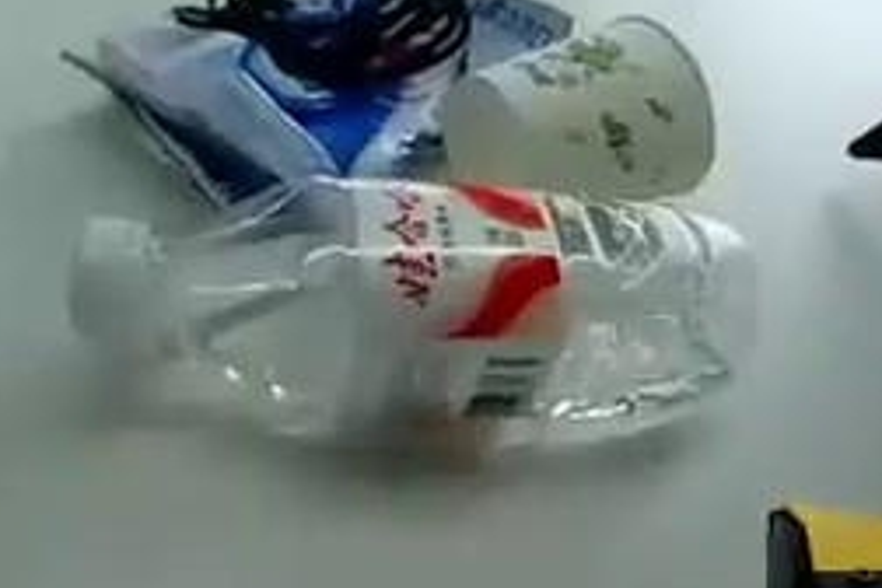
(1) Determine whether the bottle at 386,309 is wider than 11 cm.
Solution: no
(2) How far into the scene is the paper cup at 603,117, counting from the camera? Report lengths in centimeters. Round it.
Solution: 23
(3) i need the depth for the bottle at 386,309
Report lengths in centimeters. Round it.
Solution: 16
